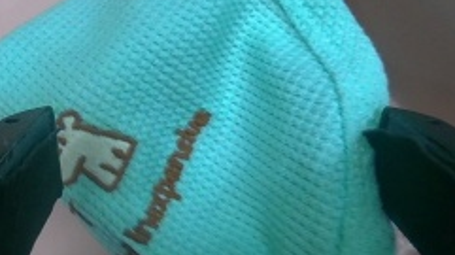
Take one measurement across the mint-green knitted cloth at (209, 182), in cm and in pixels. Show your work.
Actual size ≈ 8.9 cm
Edge pixels: (108, 249), (382, 69)
Apparent size = sqrt((382 - 108)^2 + (249 - 69)^2) = 328 px
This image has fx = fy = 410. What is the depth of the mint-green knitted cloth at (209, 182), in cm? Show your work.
Depth = focal length * actual size / apparent size = 410 * 8.9 / 328 = 11.1 cm
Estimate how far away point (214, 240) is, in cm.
10.6
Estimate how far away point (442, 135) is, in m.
0.09
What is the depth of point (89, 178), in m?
0.12
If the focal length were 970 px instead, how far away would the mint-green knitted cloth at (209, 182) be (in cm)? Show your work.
Depth = focal length * actual size / apparent size = 970 * 8.9 / 328 = 26.3 cm
